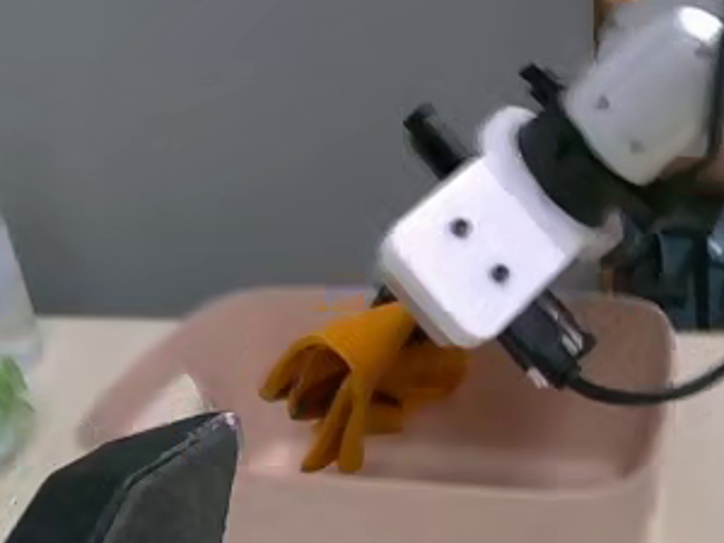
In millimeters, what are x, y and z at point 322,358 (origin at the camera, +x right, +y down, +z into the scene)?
(-15, 34, 378)

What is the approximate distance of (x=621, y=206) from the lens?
0.325 metres

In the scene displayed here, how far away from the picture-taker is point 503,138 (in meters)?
0.329

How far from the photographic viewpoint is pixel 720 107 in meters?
0.292

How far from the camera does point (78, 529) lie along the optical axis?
71 mm

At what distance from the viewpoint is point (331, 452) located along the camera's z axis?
0.388m

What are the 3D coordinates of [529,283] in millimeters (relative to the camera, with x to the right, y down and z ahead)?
(57, 4, 318)

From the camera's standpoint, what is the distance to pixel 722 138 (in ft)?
0.992

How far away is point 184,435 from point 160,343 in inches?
15.29

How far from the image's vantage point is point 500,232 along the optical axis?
1.040ft

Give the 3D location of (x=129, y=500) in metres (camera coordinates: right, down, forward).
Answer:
(-0.018, 0.018, 0.074)

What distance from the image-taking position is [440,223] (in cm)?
31.1

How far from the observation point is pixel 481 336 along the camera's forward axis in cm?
31.1
